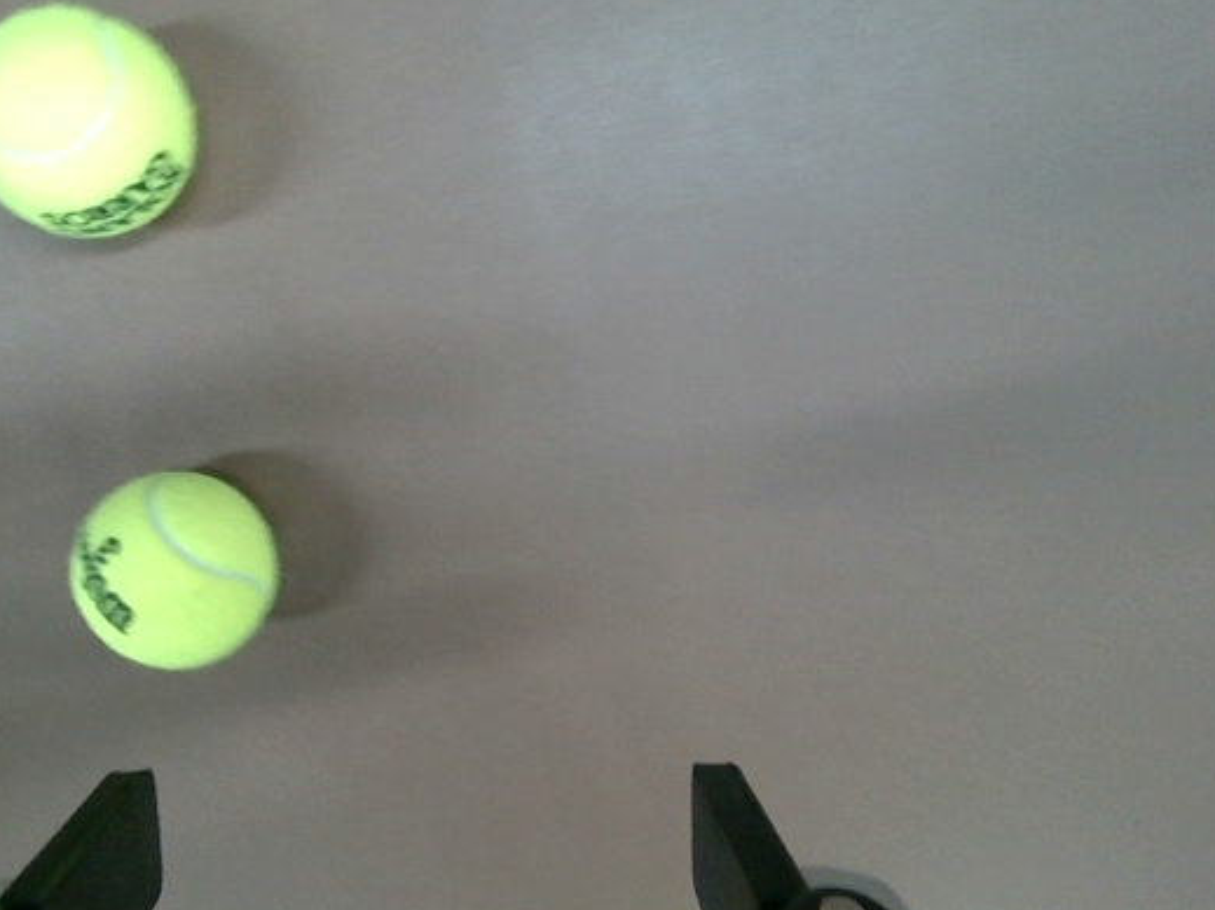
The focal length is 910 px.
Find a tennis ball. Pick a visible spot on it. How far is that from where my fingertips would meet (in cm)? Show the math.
Where the fingertips would meet: pixel (425, 782), depth ~ 16.4 cm
Tennis ball: pixel (71, 108), depth ~ 25.2 cm
Forward = object depth - fingertip depth = 25.2 - 16.4 = 8.8 cm
Right of the fingertips ~ -10.5 cm
Down from the fingertips ~ -15.6 cm
Straight-line distance = sqrt(forward**2 + right**2 + down**2) = sqrt(8.8**2 + (-10.5)**2 + (-15.6)**2) = 20.8 cm
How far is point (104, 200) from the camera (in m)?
0.27
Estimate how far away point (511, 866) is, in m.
0.37
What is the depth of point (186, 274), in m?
0.32
